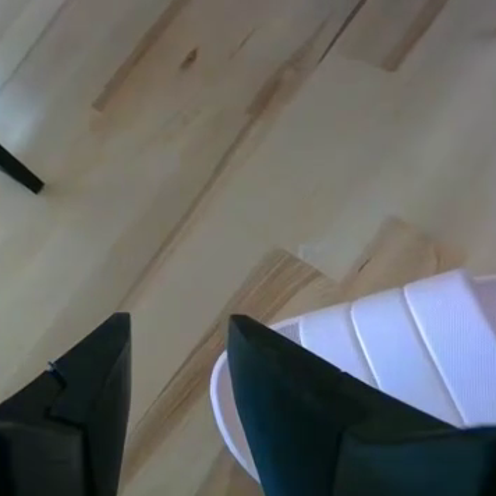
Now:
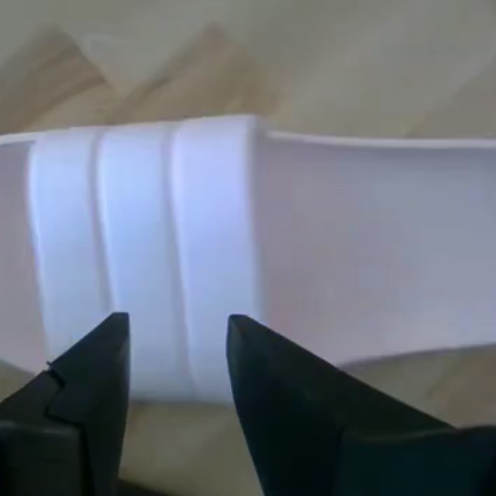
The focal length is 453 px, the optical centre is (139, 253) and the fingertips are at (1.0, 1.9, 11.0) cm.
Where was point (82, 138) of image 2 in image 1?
[337, 312]
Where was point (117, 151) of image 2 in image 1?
[368, 315]
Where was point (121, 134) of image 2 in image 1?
[366, 302]
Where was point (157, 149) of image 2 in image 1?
[400, 306]
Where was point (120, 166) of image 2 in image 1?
[374, 324]
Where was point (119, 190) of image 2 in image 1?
[379, 341]
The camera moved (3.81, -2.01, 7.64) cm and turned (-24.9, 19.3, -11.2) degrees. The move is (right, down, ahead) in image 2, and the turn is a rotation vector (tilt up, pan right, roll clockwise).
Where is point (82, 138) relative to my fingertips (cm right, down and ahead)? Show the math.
Same point in image 1: (337, 312)
Lens distortion: small
With the camera's turn undone = (337, 312) rotated by (24.9, -19.3, 11.2) degrees = (180, 135)
Shift in x = 180 - 82 = 98 px
Pixels from centre = 180 - 139 = 41 px
Depth = (focal length · move right - pixels from centre · move ahead) / shift = (453 · 3.81 - 41 · 7.64) / 98 = (1725.93 - 313.24) / 98 = 1412.69 / 98 = 14.4 cm
Right of the camera = (x - centre x) · depth / focal length = (82 - 139) · 14.4 / 453 = -1.8 cm
Down from the camera = (y - centre y) · depth / focal length = (138 - 253) · 14.4 / 453 = -3.7 cm
From the fingertips = (right, down, depth) - fingertips = (-1.8, -3.7, 14.4) - (1.0, 1.9, 11.0) = (-2.8, -5.6, 3.4) cm
Would closing now pinch that exact spot? no
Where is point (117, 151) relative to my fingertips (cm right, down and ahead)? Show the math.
Same point in image 1: (368, 315)
Lens distortion: small
With the camera's turn undone = (368, 315) rotated by (24.9, -19.3, 11.2) degrees = (204, 143)
Shift in x = 204 - 117 = 87 px
Pixels from centre = 204 - 139 = 65 px
Depth = (focal length · move right - pixels from centre · move ahead) / shift = (453 · 3.81 - 65 · 7.64) / 87 = (1725.93 - 496.6) / 87 = 1229.33 / 87 = 14.1 cm
Right of the camera = (x - centre x) · depth / focal length = (117 - 139) · 14.1 / 453 = -0.7 cm
Down from the camera = (y - centre y) · depth / focal length = (151 - 253) · 14.1 / 453 = -3.2 cm
From the fingertips = (right, down, depth) - fingertips = (-0.7, -3.2, 14.1) - (1.0, 1.9, 11.0) = (-1.7, -5.1, 3.1) cm
Would closing now pinch that exact spot? no
